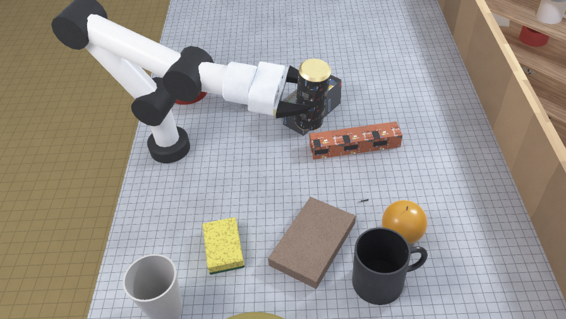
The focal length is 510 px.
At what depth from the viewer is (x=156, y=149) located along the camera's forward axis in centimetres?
107.1

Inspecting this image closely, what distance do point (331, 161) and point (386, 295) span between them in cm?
33.6

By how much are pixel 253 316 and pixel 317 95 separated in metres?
0.38

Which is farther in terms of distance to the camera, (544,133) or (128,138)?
(128,138)

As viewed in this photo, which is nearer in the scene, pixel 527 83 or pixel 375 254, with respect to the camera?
pixel 375 254

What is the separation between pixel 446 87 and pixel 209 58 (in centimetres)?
60.4

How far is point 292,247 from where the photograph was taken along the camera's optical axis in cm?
89.8

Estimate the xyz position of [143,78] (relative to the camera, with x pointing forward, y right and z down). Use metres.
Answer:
(0.973, -0.268, -0.155)

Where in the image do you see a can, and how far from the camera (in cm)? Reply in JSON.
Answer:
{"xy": [313, 93], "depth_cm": 83.4}

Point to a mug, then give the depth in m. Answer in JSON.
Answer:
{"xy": [383, 258], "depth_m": 0.889}

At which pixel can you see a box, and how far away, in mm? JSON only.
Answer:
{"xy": [312, 242], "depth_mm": 903}

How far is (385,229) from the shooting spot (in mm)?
825

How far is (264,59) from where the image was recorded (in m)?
1.32

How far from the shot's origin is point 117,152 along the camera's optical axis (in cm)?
221.1

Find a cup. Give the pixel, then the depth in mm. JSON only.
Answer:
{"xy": [152, 284], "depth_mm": 846}

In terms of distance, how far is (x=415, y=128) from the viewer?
1.12 metres

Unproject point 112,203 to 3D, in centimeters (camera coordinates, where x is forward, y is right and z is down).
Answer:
(201.9, -68.3, 17.5)

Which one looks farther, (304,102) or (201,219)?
(201,219)

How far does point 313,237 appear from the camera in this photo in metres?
0.91

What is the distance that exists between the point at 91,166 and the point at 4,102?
2.362 feet

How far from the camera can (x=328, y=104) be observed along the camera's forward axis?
1142 millimetres
